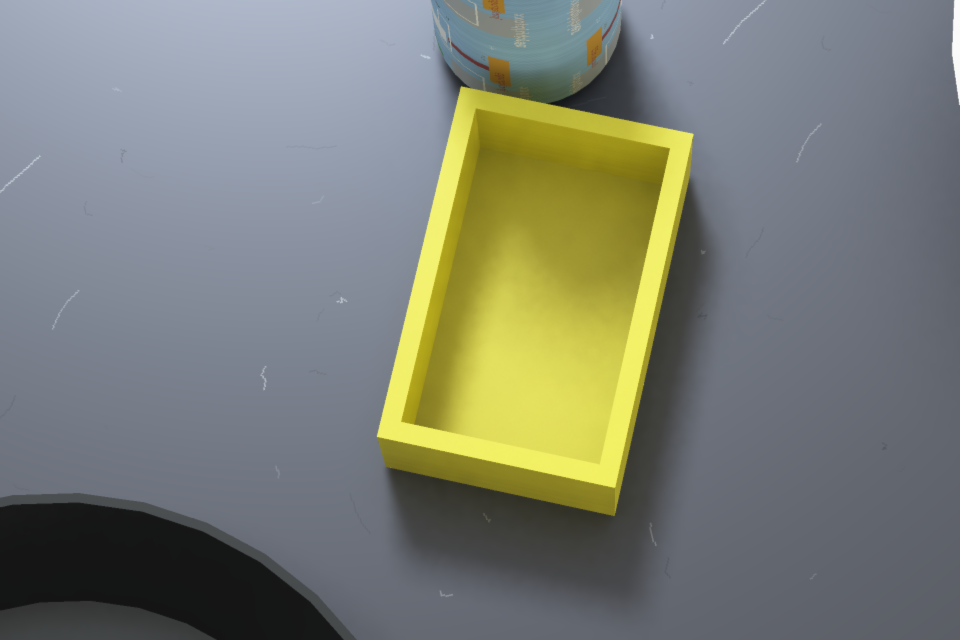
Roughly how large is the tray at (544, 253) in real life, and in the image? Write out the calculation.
True size ≈ 12.5 cm
Edges: (493, 489), (576, 110)
Size in pixels = √((576 - 493)² + (489 - 110)²) = 388 px
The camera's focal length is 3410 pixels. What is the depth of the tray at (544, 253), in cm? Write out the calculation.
Distance = focal length · true size / size in pixels = 3410 · 12.5 / 388 = 109.9 cm
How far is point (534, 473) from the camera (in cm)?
107.1
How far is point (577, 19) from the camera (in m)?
1.07
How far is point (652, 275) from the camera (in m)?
1.08
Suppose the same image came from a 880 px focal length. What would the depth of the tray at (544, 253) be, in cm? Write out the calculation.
Distance = focal length · true size / size in pixels = 880 · 12.5 / 388 = 28.4 cm
